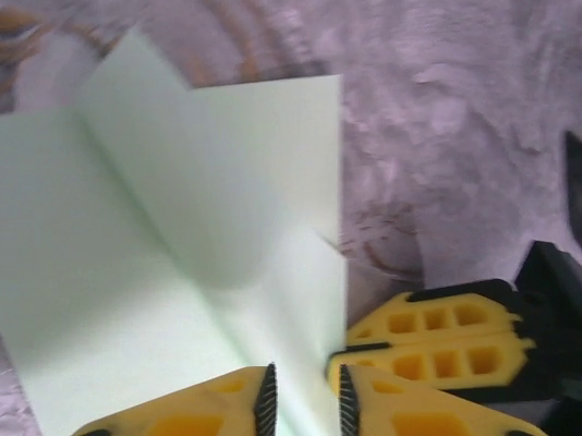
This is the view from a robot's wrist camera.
**Depth reading at point (69, 0) (millimetres)? Roughly is fine.**
82 millimeters

**Please tell me the depth of point (122, 391) as seen from the camera. (Unit: millimetres) Roughly is fine.**
111 millimeters

**Tell me the distance between point (122, 391) and point (557, 166). (Unit: millimetres) Roughly is fine.**
253 millimeters

